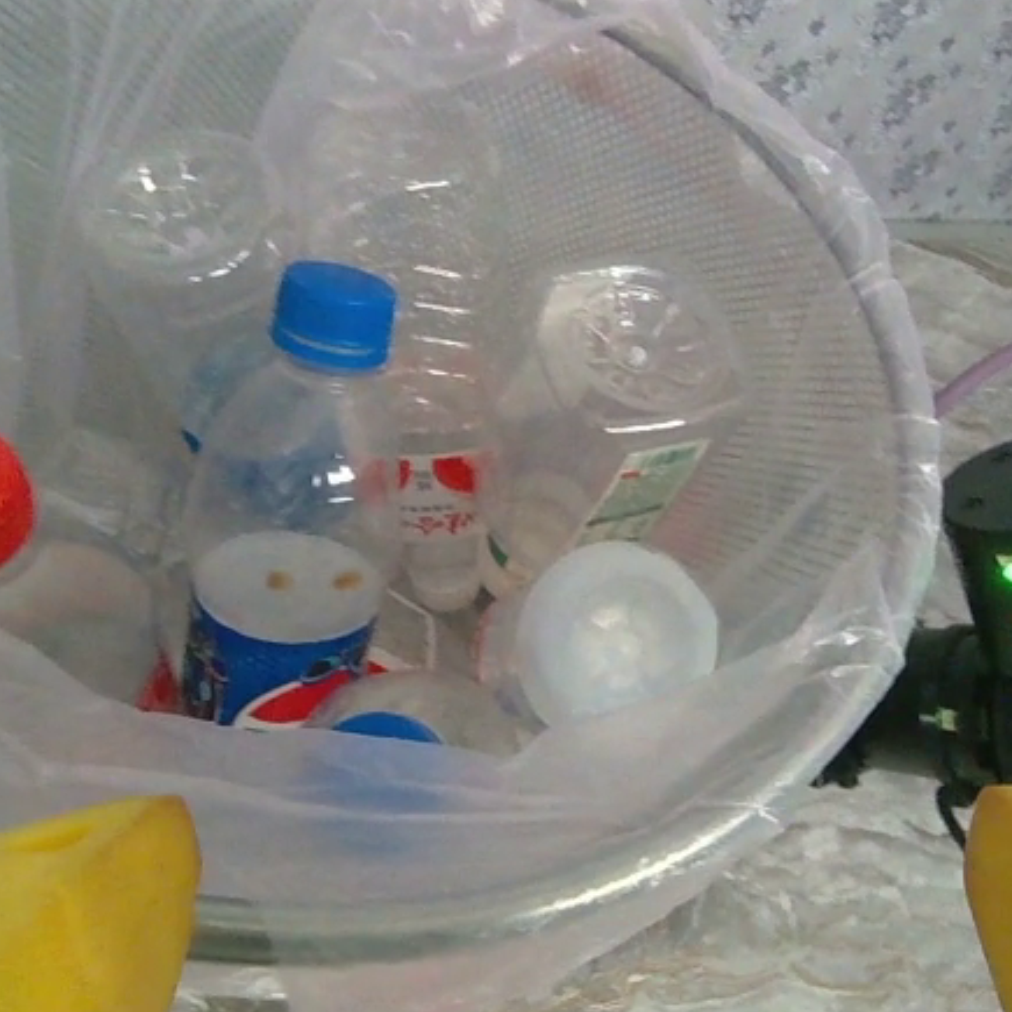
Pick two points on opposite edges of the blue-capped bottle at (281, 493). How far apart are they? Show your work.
True size ≈ 5.6 cm
Edge pixels: (189, 493), (394, 495)
Size in the image = √((394 - 189)² + (495 - 493)²) = 205 px
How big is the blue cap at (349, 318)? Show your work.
True size ≈ 2.8 cm
Edge pixels: (278, 306), (392, 326)
Size in the image = √((392 - 278)² + (326 - 306)²) = 116 px
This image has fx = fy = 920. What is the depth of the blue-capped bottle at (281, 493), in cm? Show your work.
Depth = focal length × true size / size in the image = 920 × 5.6 / 205 = 25.1 cm
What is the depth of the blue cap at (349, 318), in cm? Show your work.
Depth = focal length × true size / size in the image = 920 × 2.8 / 116 = 22.2 cm
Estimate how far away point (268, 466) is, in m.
0.24
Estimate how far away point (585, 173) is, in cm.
26.3
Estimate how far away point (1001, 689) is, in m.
0.30
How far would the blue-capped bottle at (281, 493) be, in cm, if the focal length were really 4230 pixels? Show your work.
Depth = focal length × true size / size in the image = 4230 × 5.6 / 205 = 115.6 cm
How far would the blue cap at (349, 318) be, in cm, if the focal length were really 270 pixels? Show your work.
Depth = focal length × true size / size in the image = 270 × 2.8 / 116 = 6.5 cm
